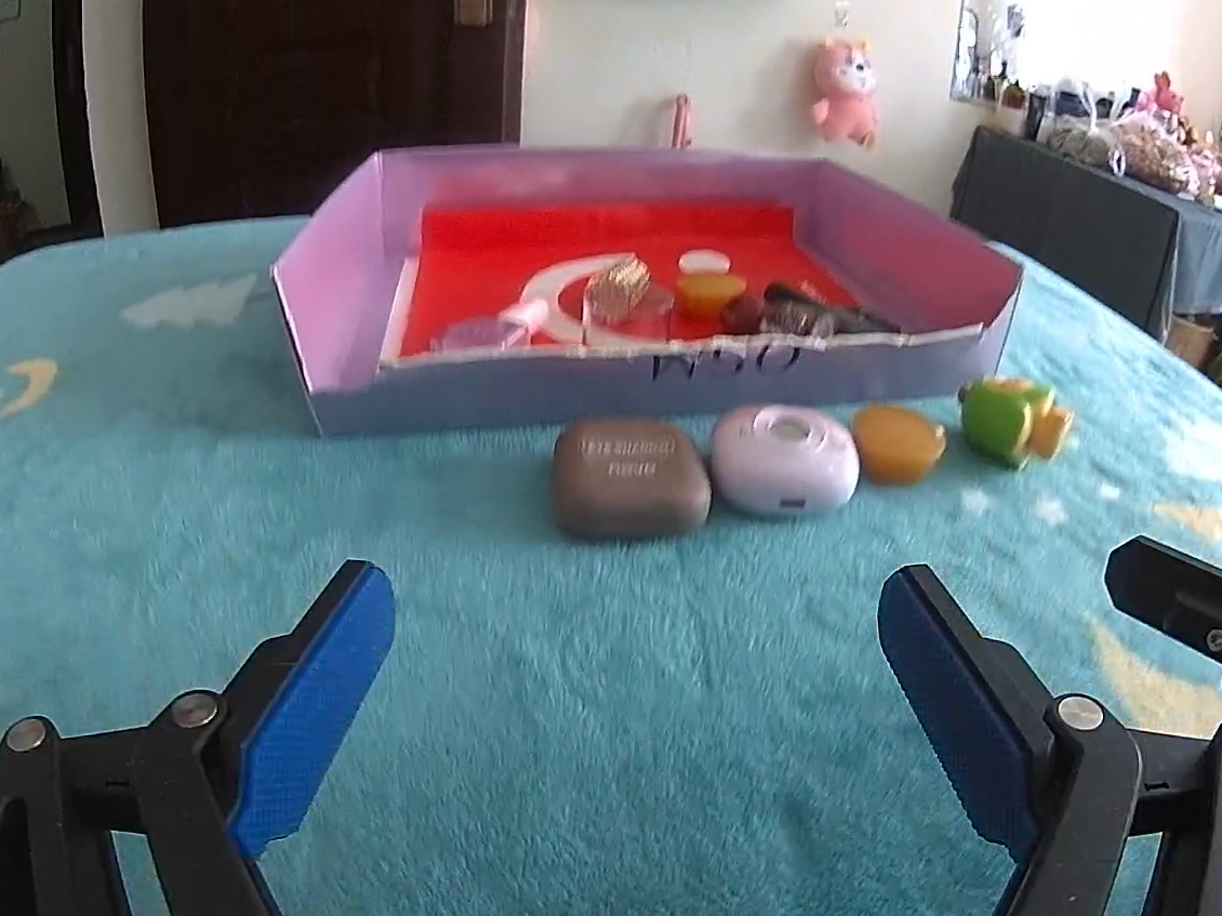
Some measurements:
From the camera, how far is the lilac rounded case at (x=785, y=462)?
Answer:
About 20.9 cm.
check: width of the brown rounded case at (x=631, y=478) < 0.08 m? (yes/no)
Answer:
yes
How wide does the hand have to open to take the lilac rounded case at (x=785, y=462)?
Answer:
5.0 cm wide.
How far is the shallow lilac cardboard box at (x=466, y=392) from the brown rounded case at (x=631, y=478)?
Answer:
Looks like 6.8 cm.
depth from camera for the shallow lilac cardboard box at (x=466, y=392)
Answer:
22.8 cm.
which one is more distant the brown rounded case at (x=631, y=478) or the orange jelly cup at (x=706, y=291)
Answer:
The orange jelly cup, by depth.
